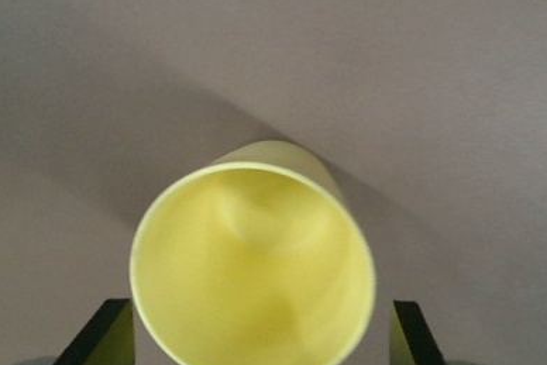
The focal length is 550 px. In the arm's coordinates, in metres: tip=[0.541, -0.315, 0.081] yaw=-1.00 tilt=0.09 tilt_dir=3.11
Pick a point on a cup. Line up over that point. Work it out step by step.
Cup: at (253, 279)
Where the gripper would land: (279, 253)
Gap right in the picture ≈ -0.010 m
Gap up in the picture ≈ -0.005 m
Picture right, in the arm's axes = (cos(yaw), sin(yaw)) = (cos(-1.00), sin(-1.00)) = (0.540, -0.841)
Picture up, in the arm's axes = (-sin(yaw), cos(yaw)) = (0.841, 0.540)
Move = gap right * picture right + gap up * picture up = -0.010 * (0.540, -0.841) + (-0.005) * (0.841, 0.540) = (-0.010, 0.006) m
Goal = tip + move = (0.541, -0.315) + (-0.010, 0.006) = (0.531, -0.309) m
Length of the move = sqrt((-0.010)^2 + 0.006^2) = 0.012 m
Lined up before the move (within 0.02 m)? 0.012 < 0.02, so yes
